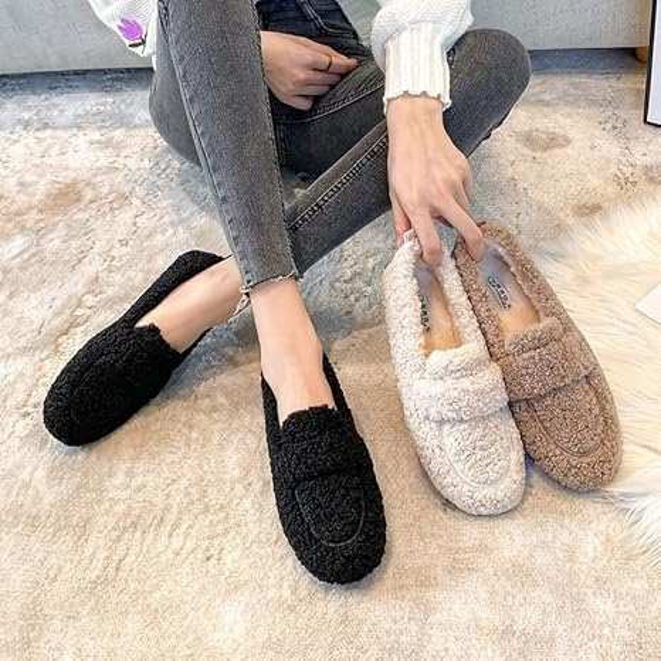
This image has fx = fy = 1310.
Query: The cream fuzzy loafer at (x=450, y=386) — real length? (in cm)
Result: Around 24.2 cm, longest side.
Query: Does the black fuzzy loafer at (x=326, y=487) have a width larger than 10 cm?
Result: No.
Query: From this vantage point, how far off is the cream fuzzy loafer at (x=450, y=386)? (in cm)
Result: Somewhere near 107.8 cm.
Query: The cream fuzzy loafer at (x=450, y=386) — how wide is it in reality? (in cm)
Result: Somewhere near 8.4 cm.
